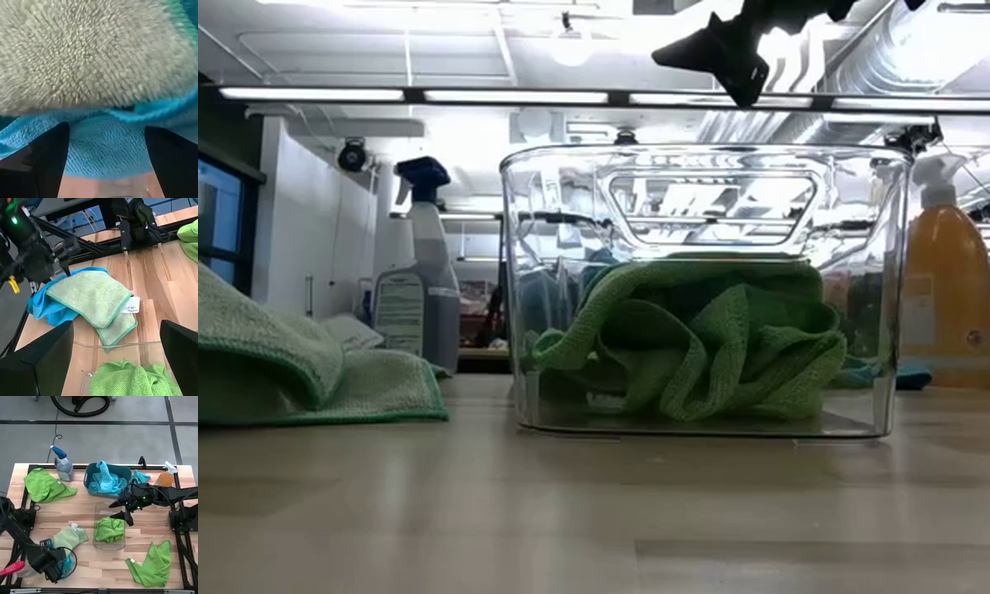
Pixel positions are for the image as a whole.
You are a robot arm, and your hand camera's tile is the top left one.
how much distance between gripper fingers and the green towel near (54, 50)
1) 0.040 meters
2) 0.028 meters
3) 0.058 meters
3
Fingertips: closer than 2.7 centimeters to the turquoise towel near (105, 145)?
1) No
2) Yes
2
